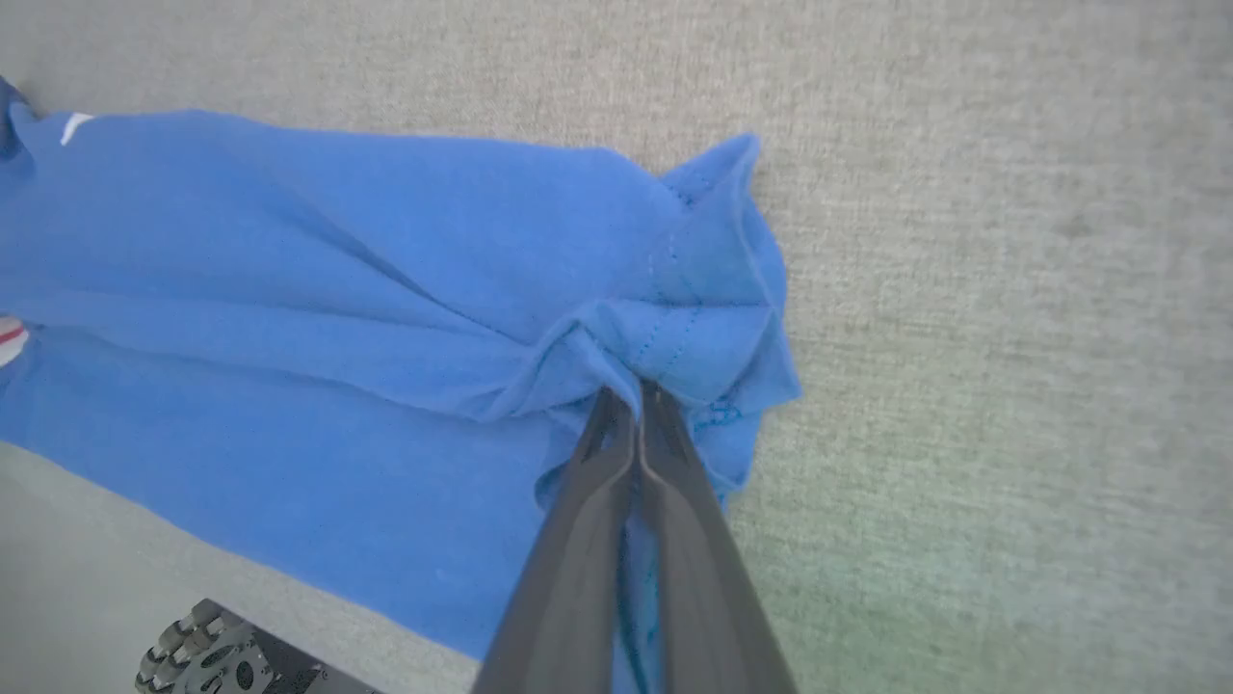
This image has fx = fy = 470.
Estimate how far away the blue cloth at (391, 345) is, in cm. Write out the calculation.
Actual size ≈ 13.4 cm
Edge pixels: (374, 608), (406, 137)
Apparent size = √((406 − 374)² + (608 − 137)²) = 472 px
Depth = focal length × actual size ÷ apparent size = 470 × 13.4 ÷ 472 = 13.3 cm
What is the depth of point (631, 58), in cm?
11.1
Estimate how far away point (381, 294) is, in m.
0.13
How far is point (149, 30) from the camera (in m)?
0.19
